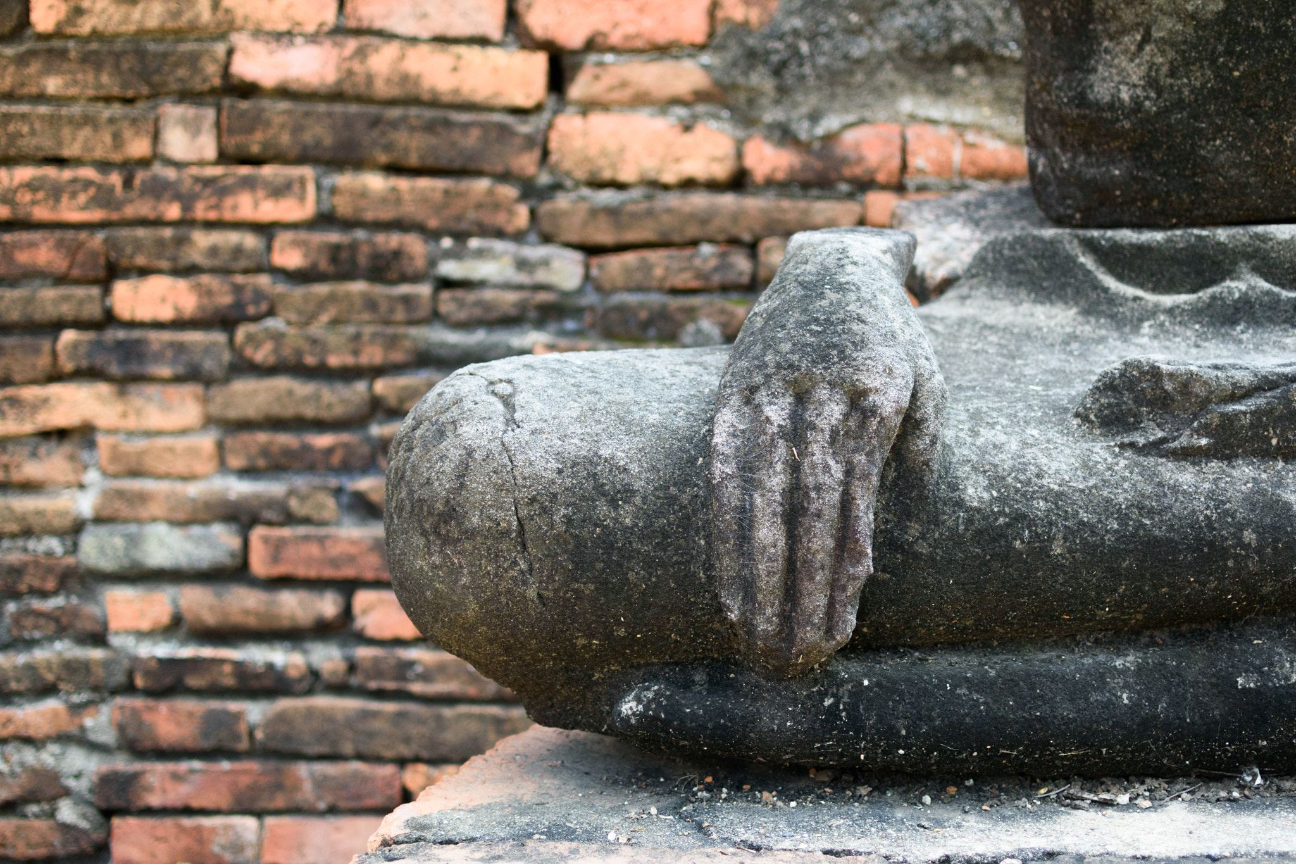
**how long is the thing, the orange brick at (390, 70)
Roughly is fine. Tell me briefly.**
That's around 0.3 m.

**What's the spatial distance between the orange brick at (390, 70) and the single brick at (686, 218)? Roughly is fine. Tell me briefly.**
Around 0.3 m.

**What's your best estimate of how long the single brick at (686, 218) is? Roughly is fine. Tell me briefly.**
0.3 m or so.

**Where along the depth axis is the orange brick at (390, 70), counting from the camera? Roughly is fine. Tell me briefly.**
Estimated at 1.2 m.

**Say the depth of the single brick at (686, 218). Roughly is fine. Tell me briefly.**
Its depth is about 1.2 m.

